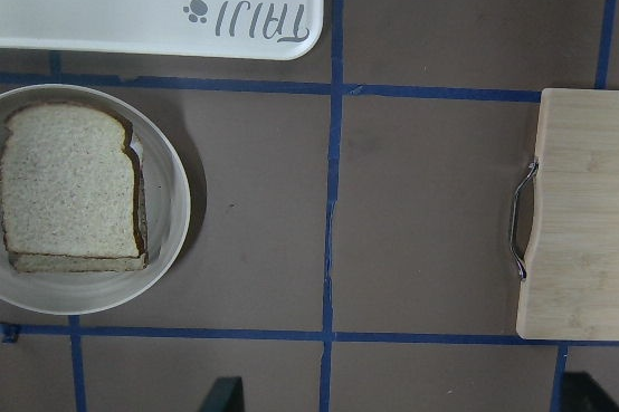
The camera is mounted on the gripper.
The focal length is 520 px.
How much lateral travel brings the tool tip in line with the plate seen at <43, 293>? 31.0 cm to the left
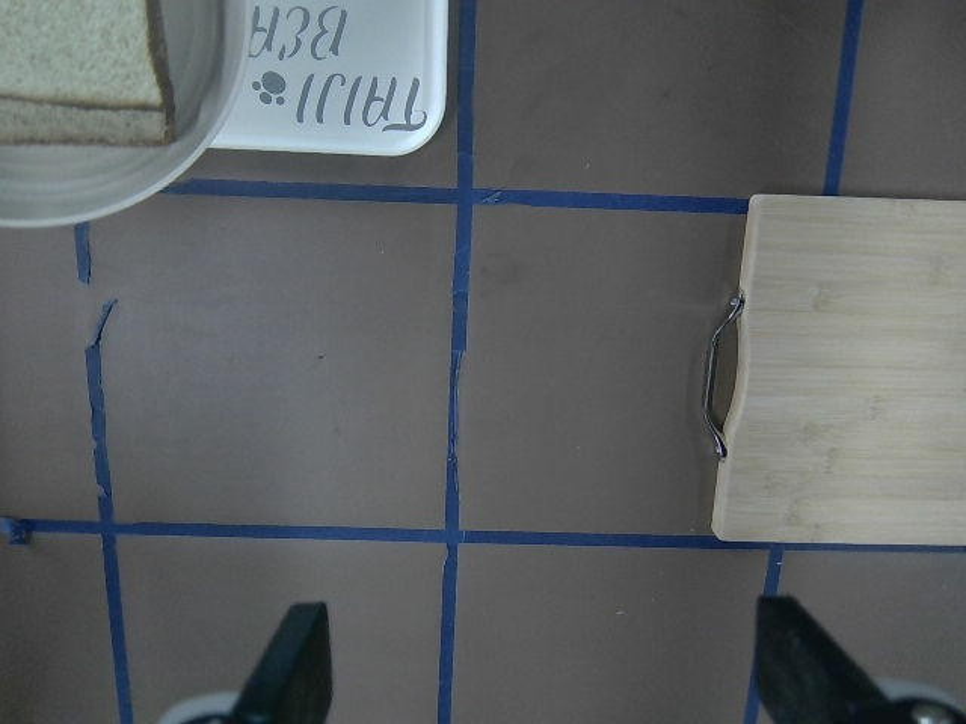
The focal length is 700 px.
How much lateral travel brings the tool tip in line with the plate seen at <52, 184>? 21.6 cm to the left
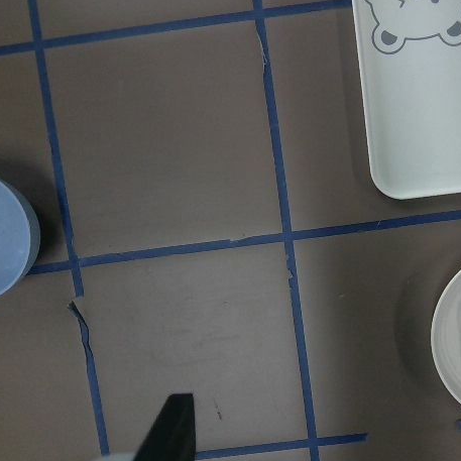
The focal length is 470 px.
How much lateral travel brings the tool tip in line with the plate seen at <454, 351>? 16.2 cm to the right
